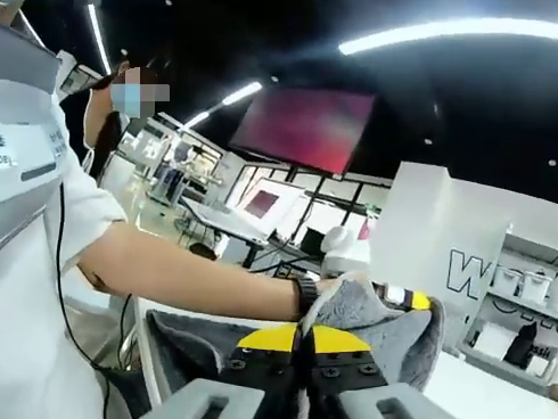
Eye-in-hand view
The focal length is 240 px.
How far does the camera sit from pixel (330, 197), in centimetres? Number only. 476
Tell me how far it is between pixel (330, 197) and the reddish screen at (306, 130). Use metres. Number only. 4.01
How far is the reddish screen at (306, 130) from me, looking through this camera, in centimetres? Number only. 87
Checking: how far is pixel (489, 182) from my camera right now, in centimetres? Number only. 222
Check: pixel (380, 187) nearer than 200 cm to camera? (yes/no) No.
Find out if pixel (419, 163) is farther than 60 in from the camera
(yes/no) Yes.
